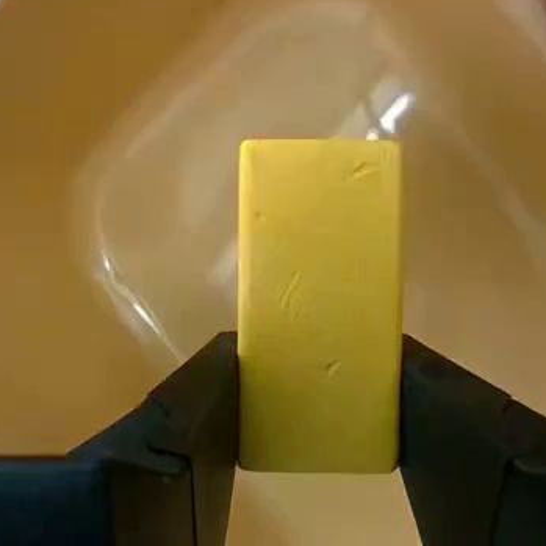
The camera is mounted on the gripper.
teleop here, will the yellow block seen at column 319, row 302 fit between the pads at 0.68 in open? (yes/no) No.
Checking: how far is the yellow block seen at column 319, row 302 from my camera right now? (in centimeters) 8.7 cm.
